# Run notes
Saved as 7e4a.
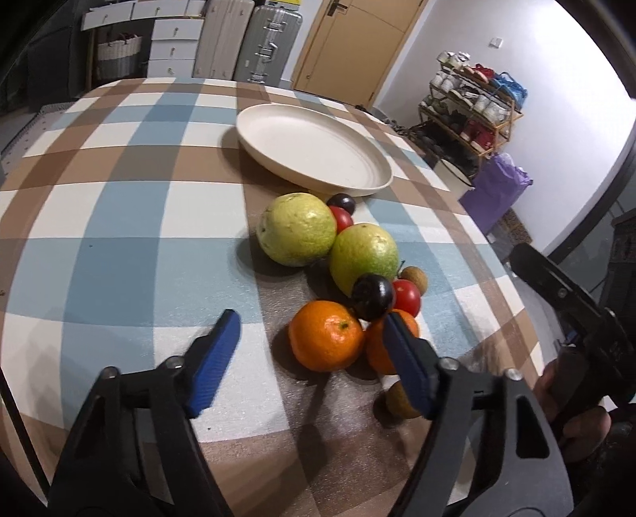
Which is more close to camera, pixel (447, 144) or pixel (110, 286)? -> Pixel (110, 286), by the look of it.
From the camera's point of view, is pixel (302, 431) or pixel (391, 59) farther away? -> That would be pixel (391, 59).
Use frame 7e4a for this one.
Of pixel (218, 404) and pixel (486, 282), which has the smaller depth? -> Going with pixel (218, 404).
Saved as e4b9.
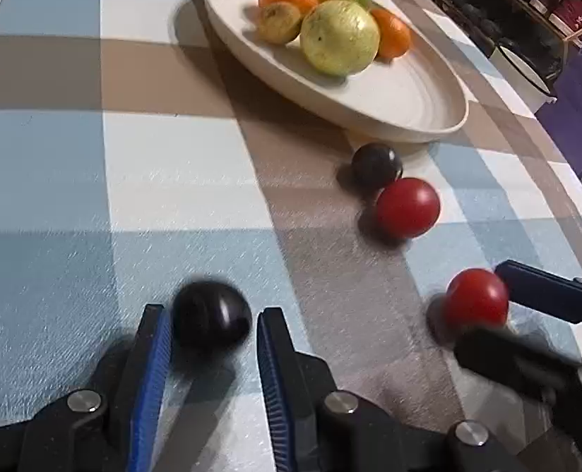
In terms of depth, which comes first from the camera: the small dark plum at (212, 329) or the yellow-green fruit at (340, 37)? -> The small dark plum is closer.
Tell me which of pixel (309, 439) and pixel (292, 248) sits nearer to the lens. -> Pixel (309, 439) is the nearer one.
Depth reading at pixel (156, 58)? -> The camera is 24.7 cm from pixel (156, 58).
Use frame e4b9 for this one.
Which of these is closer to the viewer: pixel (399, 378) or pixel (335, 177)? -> Pixel (399, 378) is nearer the lens.
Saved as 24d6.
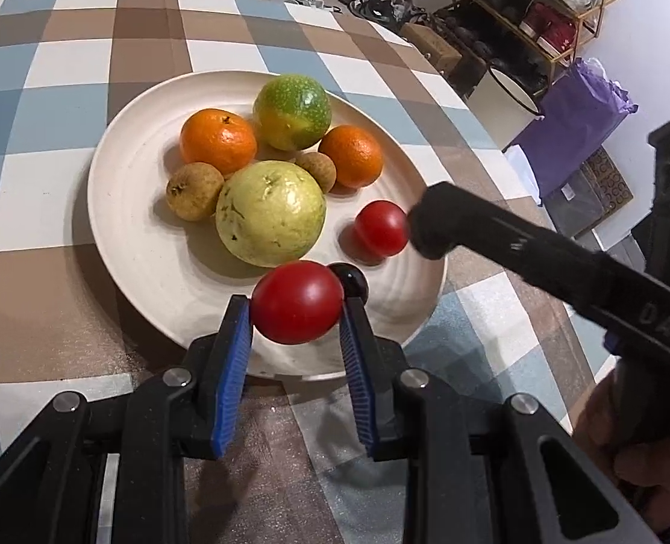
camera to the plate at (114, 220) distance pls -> 17.2 cm.
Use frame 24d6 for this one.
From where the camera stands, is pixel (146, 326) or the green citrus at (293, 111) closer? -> Looks like pixel (146, 326).
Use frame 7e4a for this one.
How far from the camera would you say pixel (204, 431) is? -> Looks like 9.9 cm.
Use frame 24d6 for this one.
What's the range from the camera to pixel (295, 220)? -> About 17.5 cm from the camera.
